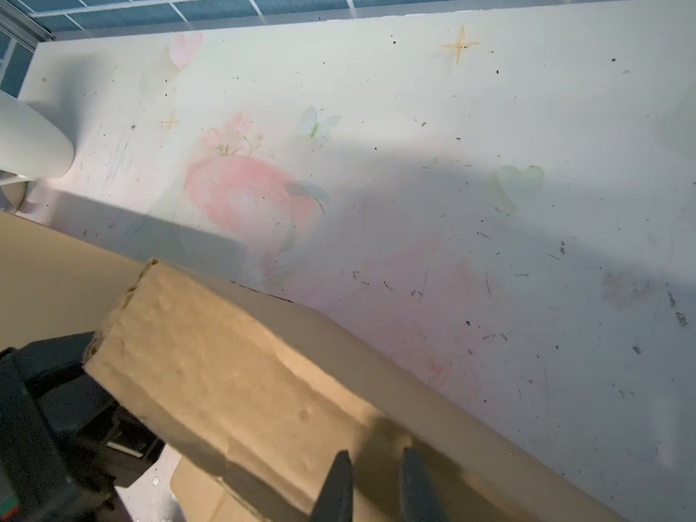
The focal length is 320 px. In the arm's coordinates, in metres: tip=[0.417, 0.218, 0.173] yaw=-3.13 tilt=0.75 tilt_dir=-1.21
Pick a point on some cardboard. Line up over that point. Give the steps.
Cardboard: at (241, 375)
Going straight down, the gripper lands at: (371, 463)
Offset right in the image ~ -0.046 m
Offset up in the image ~ 0.024 m
Image right, in the arm's axes = (cos(yaw), sin(yaw)) = (cos(-3.13), sin(-3.13)) = (-1.000, -0.012)
Image up, in the arm's axes = (-sin(yaw), cos(yaw)) = (0.012, -1.000)
Move = offset right * image right + offset up * image up = -0.046 * (-1.000, -0.012) + 0.024 * (0.012, -1.000) = (0.046, -0.023) m
Goal = tip + move = (0.417, 0.218) + (0.046, -0.023) = (0.463, 0.195) m
Distance to move = sqrt(0.046**2 + (-0.023)**2) = 0.051 m
Lined up before the move (within 0.02 m)? 0.051 >= 0.02, so no
